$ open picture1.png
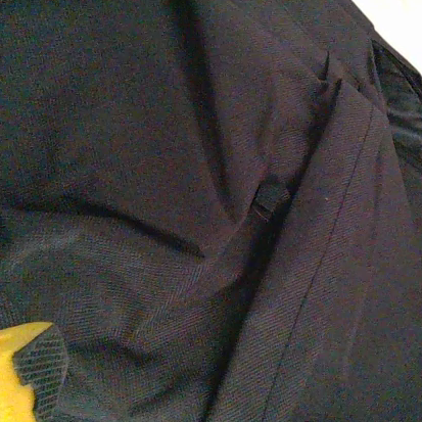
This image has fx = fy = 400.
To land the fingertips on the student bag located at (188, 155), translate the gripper 2.8 cm left, 1.6 cm up and 8.5 cm forward.
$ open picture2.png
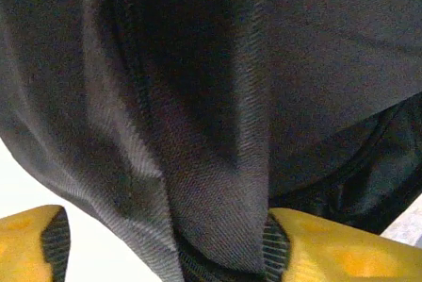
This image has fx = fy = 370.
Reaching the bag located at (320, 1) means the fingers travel 6.7 cm right, 3.6 cm up and 9.3 cm forward.
